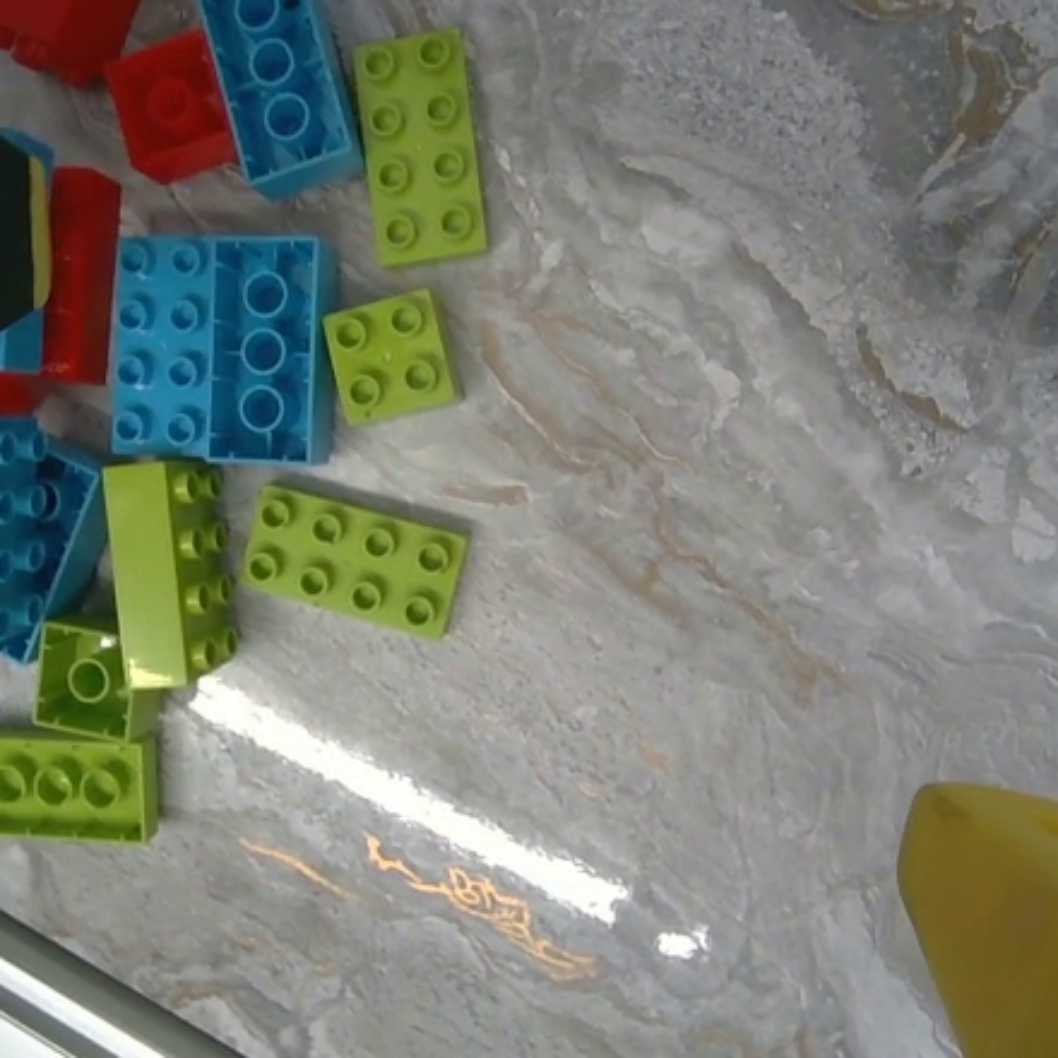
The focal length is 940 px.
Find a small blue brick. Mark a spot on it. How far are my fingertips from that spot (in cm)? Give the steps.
Where the fingertips would meet: at (441, 837), depth ~ 9.3 cm
Small blue brick: at (260, 1), depth ~ 26.5 cm
Forward = object depth - fingertip depth = 26.5 - 9.3 = 17.2 cm
Right of the fingertips ~ -5.0 cm
Down from the fingertips ~ -17.2 cm
Total distance = sqrt(forward**2 + right**2 + down**2) = sqrt(17.2**2 + (-5.0)**2 + (-17.2)**2) = 24.8 cm
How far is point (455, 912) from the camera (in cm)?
28.4
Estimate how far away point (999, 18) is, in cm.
24.9
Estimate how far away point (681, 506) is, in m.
0.268
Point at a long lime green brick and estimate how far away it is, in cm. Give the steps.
Position in the image: (414, 90)
Edges: (406, 36), (434, 258)
Size in pixels = sqrt((434 - 406)**2 + (258 - 36)**2) = 224 px
Real size ~ 6.4 cm
Distance from the camera = focal length * real size / size in pixels = 940 * 6.4 / 224 = 26.9 cm
